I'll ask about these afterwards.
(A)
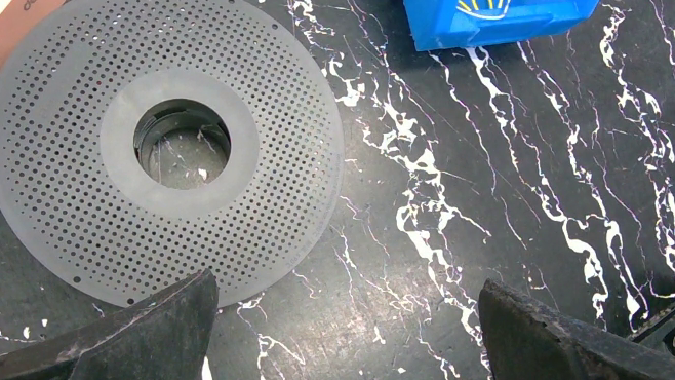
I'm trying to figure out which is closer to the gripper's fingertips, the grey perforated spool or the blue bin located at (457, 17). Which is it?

the grey perforated spool

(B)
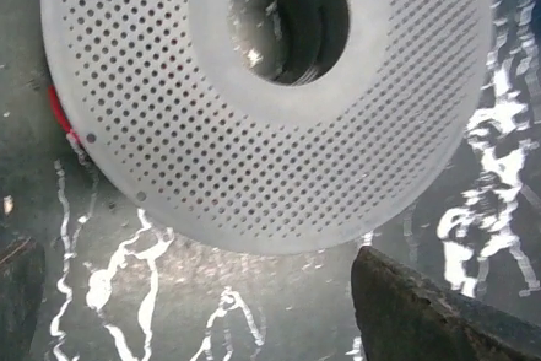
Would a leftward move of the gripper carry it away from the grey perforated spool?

yes

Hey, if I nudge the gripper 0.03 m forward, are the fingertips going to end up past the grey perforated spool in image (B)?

no

